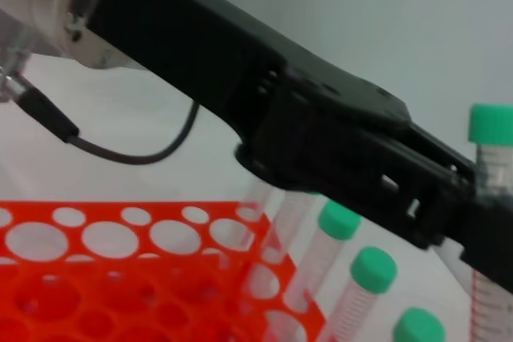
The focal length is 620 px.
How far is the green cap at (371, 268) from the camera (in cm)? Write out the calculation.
Physical span ~ 2.0 cm
Edge pixels: (356, 259), (392, 282)
Apparent span = sqrt((392 - 356)**2 + (282 - 259)**2) = 43 px
Distance from the camera = focal length * physical span / apparent span = 620 * 2.0 / 43 = 28.8 cm
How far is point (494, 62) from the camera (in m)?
0.53
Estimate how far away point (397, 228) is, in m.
0.15
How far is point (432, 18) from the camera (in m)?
0.60
